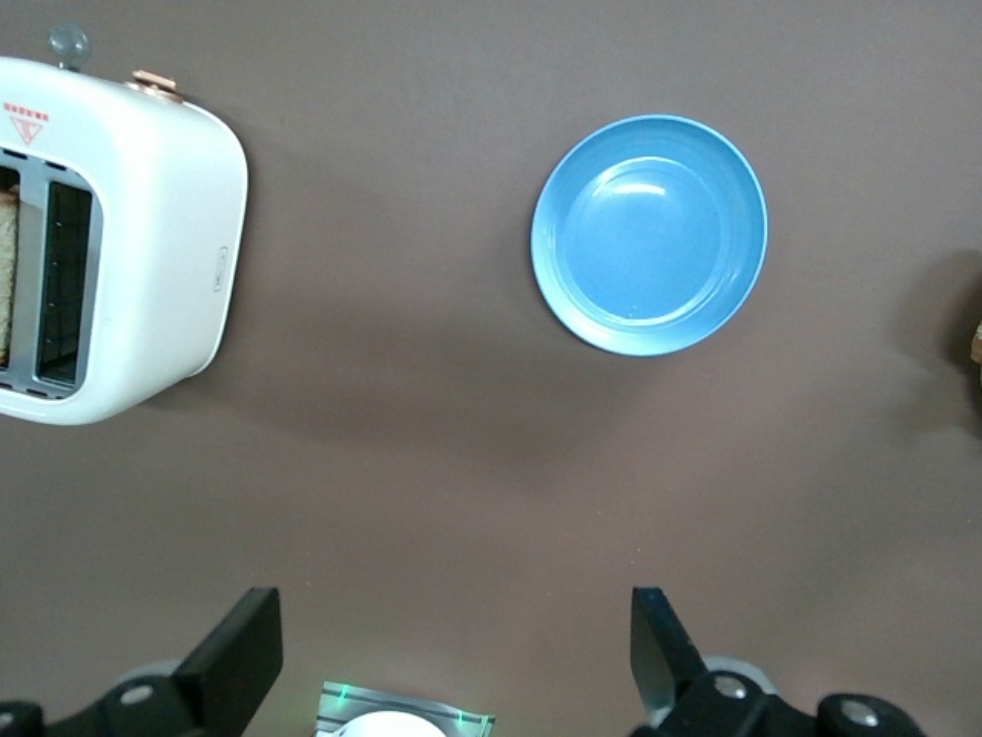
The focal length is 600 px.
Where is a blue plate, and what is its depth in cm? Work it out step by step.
Pixel: (649, 223)
Endpoints: (562, 322), (736, 148)
Size in the image = √((736 − 562)² + (322 − 148)²) = 246 px
Actual size ≈ 19.9 cm
Depth = focal length × actual size ÷ size in the image = 600 × 19.9 ÷ 246 = 48.5 cm
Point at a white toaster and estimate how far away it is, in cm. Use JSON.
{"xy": [125, 177], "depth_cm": 35.2}
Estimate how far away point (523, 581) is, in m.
0.619
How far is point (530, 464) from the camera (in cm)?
58.3
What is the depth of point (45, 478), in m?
0.580
